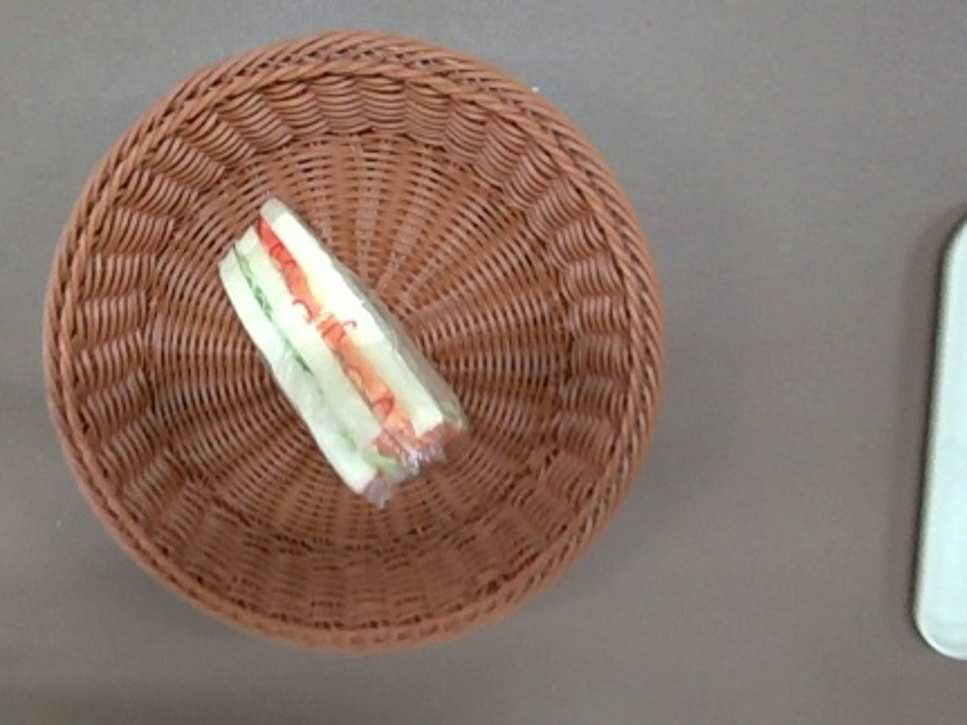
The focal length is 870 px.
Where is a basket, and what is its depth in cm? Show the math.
Location: (436, 173)
Endpoints: (80, 205), (629, 480)
Span in pixels = sqrt((629 - 80)^2 + (480 - 205)^2) = 614 px
Physical span: about 28.7 cm
Distance = focal length * physical span / span in pixels = 870 * 28.7 / 614 = 40.7 cm
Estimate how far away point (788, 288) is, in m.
0.459
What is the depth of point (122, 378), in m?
0.442
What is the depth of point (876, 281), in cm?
45.9
